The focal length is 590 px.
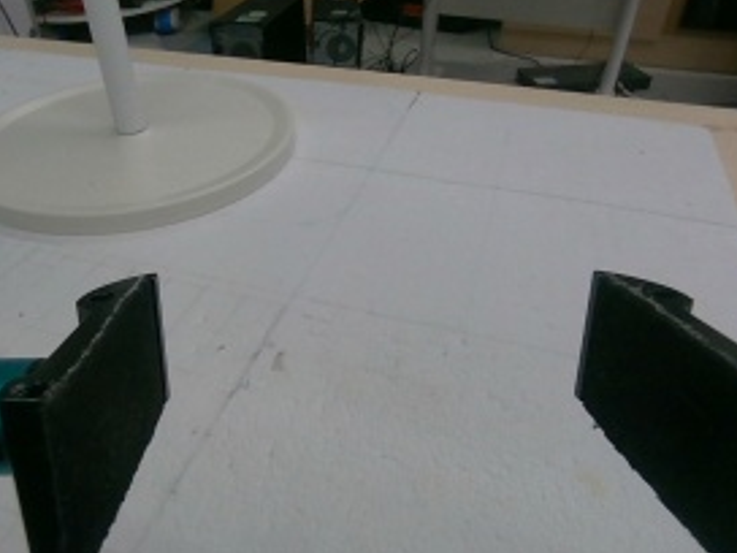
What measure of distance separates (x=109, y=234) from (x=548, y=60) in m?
2.504

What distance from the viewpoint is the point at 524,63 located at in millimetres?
2520

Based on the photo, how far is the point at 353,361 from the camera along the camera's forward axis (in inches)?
9.05

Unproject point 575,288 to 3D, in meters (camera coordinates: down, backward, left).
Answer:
(0.005, -0.271, -0.091)

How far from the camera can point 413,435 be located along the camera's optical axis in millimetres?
204

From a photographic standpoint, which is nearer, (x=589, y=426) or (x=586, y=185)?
(x=589, y=426)

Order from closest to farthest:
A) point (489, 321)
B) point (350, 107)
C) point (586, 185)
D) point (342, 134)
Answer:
point (489, 321), point (586, 185), point (342, 134), point (350, 107)

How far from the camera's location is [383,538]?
17.4cm

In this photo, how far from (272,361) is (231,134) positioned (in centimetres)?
18.8

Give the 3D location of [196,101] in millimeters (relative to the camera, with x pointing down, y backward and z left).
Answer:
(-122, -404, 121)

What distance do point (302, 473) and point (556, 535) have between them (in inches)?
3.10

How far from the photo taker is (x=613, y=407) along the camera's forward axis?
101mm

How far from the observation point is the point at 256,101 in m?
0.405

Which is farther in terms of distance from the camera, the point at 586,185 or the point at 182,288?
the point at 586,185

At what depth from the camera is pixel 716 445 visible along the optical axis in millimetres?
78

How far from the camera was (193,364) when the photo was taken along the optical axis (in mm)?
225

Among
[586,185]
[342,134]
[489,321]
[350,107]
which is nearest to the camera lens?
[489,321]

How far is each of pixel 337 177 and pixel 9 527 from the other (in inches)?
9.48

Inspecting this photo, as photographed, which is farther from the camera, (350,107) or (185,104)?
(350,107)

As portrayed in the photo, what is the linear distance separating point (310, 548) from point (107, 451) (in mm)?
112

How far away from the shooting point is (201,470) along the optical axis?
0.188 metres

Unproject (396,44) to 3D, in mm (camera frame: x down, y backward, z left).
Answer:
(-986, -2541, -116)

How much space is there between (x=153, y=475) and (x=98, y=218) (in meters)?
0.156
